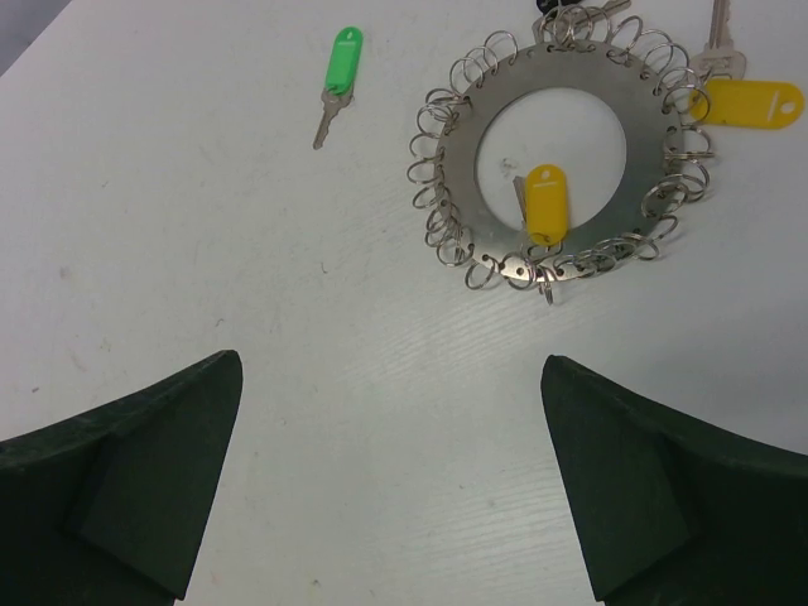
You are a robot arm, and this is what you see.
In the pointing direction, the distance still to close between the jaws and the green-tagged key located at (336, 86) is 260 millimeters.
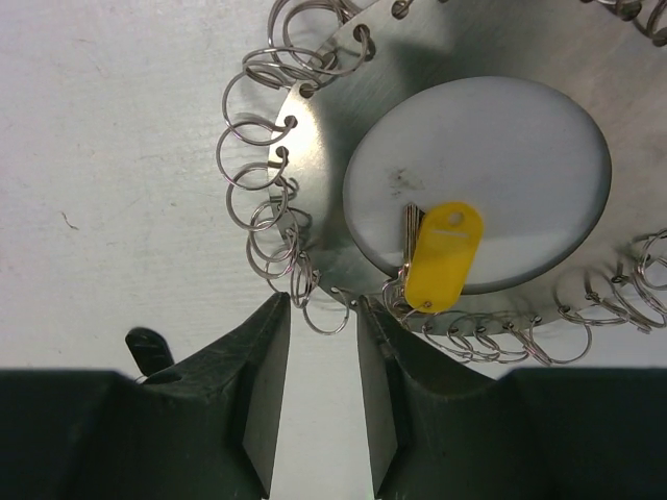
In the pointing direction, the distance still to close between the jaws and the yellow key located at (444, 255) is 16 millimeters.
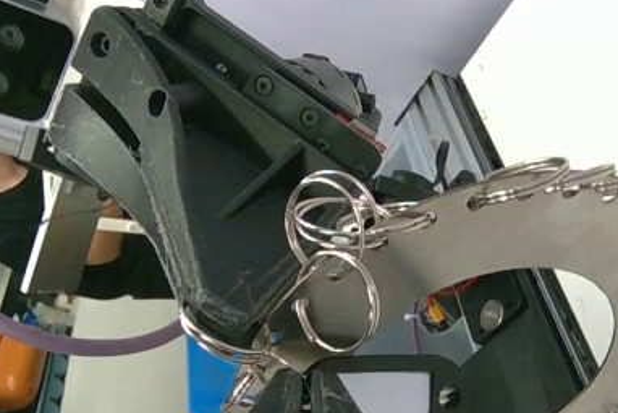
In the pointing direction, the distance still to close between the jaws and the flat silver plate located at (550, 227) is 36 millimeters.
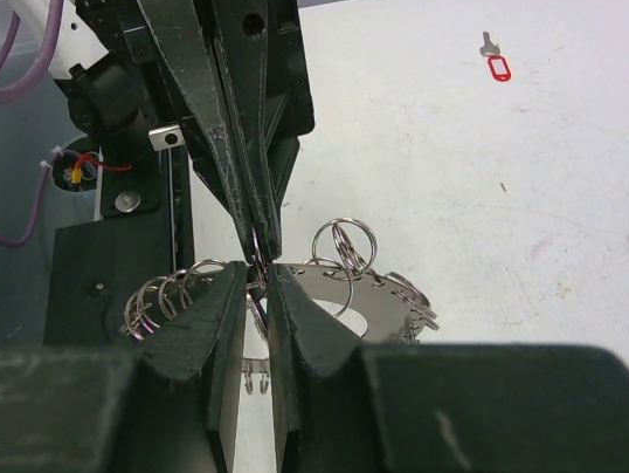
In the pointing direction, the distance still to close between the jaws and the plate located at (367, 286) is 11 millimeters.
